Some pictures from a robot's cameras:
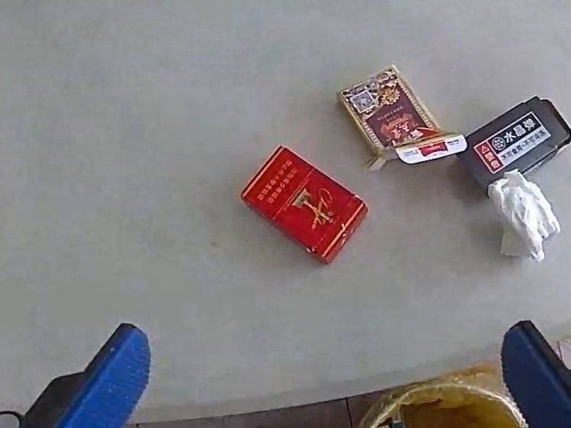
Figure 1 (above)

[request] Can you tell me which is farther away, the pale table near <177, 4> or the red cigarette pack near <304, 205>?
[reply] I think the pale table.
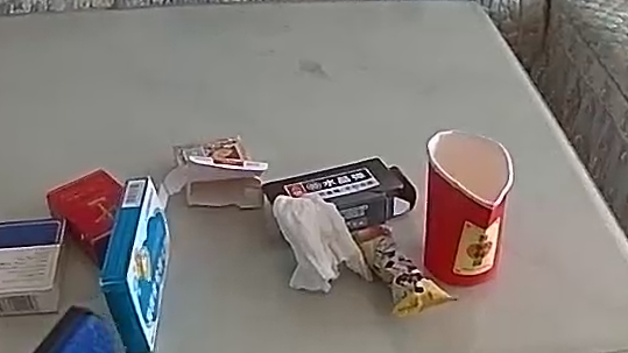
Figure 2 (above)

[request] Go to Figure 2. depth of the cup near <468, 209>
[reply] Its depth is about 44.0 centimeters.
